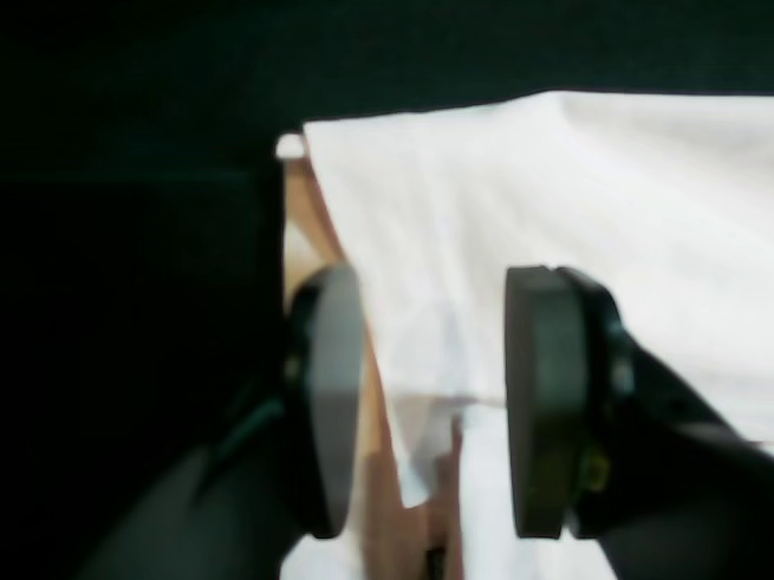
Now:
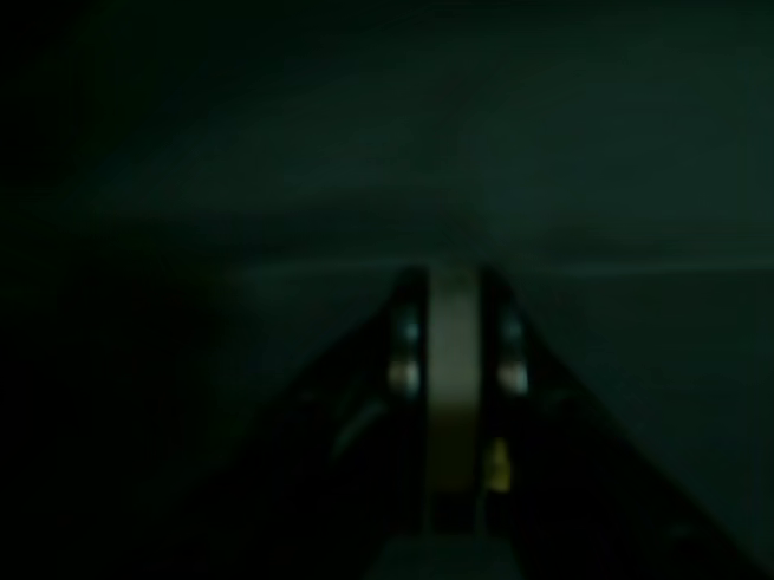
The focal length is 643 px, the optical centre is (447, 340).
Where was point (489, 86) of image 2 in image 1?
out of view
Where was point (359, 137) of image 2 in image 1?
[563, 41]
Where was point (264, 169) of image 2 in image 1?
[450, 75]
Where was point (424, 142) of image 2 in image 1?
[638, 49]
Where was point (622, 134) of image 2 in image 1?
out of view
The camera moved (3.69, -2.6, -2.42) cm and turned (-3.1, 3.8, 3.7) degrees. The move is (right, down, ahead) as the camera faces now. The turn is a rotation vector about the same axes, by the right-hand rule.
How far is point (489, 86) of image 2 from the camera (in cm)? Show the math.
Same point in image 1: out of view, so can't triangulate
Depth ≈ 17.2 cm
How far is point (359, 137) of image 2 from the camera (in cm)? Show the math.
Same point in image 1: (563, 41)
Lens distortion: small
Corrected for the turn = (563, 41) rotated by (3.1, -3.8, -3.7) degrees = (501, -5)
Disparity in x = 501 − 359 = 142 px
Pixels from centre = 501 − 447 = 54 px
Depth = (focal length × move right − pixels from centre × move ahead) / disparity = (643 × 3.69 − 54 × (-2.42)) / 142 = (2372.67 − (-130.68)) / 142 = 2503.35 / 142 = 17.6 cm
